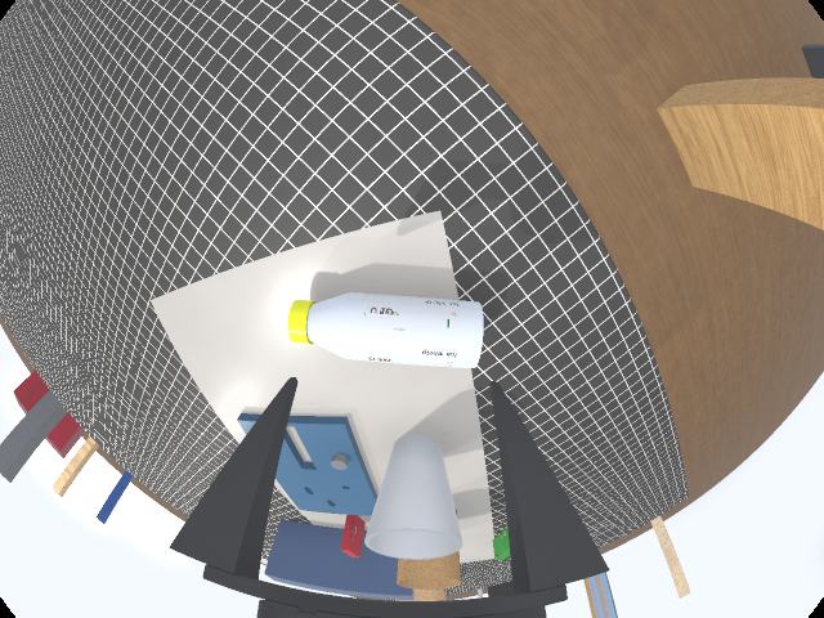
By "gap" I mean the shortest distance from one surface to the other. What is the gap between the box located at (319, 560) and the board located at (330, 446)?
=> 0.08m.
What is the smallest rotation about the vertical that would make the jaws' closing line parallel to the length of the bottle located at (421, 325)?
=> 3 degrees.
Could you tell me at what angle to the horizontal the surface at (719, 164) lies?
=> 90 degrees.
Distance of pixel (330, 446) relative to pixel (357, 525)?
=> 0.18m.
